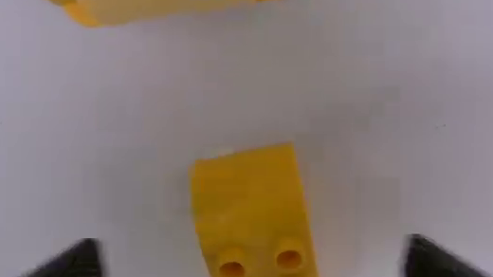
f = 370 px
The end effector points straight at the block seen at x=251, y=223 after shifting 0.000 metres left and 0.006 metres up.
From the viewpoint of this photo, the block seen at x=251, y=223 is 0.097 metres away.
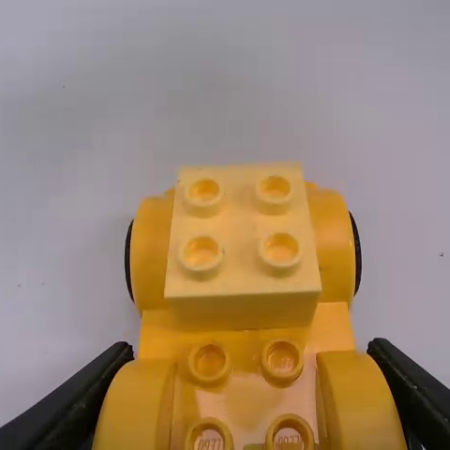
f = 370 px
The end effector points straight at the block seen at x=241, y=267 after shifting 0.002 metres left and 0.032 metres up.
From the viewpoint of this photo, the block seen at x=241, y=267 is 0.076 metres away.
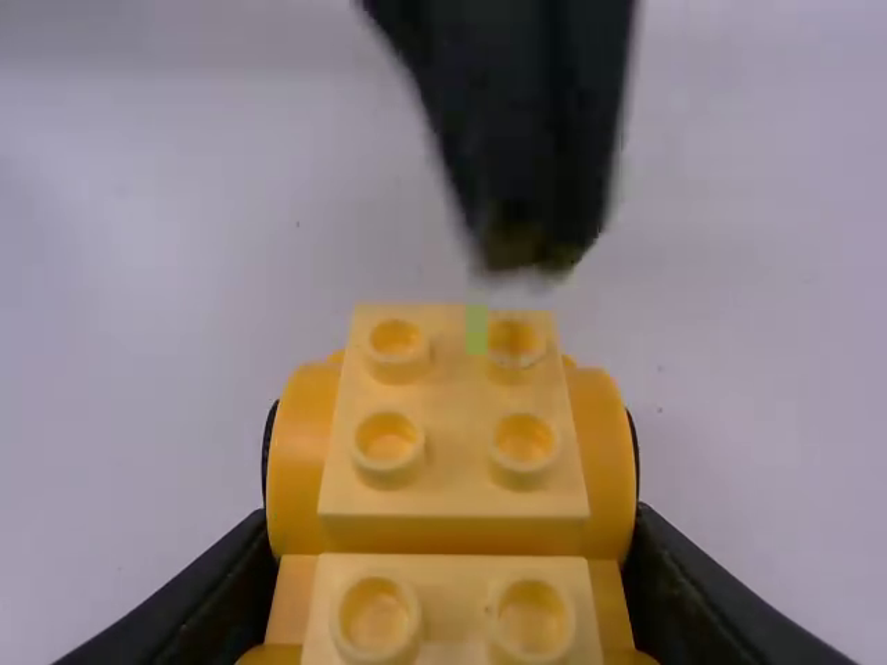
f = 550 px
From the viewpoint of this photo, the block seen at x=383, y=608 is 0.058 metres away.
